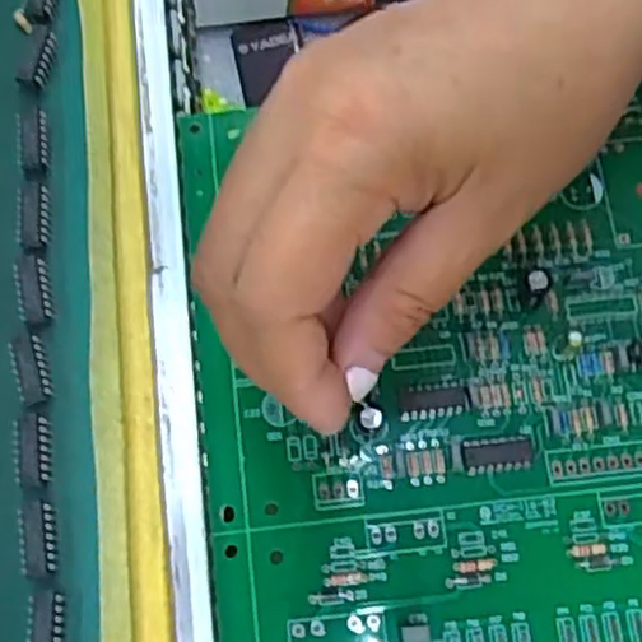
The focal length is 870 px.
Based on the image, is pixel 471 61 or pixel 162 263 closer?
pixel 471 61

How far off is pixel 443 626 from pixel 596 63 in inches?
5.71

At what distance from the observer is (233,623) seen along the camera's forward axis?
0.762ft

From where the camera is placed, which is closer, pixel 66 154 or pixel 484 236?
pixel 484 236

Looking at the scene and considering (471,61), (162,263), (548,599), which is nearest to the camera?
(471,61)

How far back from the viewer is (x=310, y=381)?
0.622ft

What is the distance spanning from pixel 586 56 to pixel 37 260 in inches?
6.03

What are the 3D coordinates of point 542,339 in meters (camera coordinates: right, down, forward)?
(0.065, 0.006, 0.256)

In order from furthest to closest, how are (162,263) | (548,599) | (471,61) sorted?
(162,263) > (548,599) > (471,61)

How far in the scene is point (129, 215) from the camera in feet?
0.85

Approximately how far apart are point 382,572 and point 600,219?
0.12 metres

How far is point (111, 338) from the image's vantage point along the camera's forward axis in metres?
0.24

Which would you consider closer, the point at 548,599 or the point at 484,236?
the point at 484,236

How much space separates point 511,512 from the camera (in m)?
0.24

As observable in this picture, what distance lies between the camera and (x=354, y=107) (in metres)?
0.17

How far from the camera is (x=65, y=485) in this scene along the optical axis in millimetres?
232

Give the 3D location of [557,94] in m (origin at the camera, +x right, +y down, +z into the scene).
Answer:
(0.049, -0.047, 0.185)

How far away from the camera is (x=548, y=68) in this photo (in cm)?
18.3

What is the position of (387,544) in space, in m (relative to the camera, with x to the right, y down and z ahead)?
(0.018, 0.062, 0.237)

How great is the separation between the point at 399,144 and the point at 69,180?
0.12 meters

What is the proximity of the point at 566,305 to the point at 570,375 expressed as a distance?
22 millimetres

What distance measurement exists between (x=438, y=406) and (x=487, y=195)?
0.08m

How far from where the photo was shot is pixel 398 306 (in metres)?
0.20
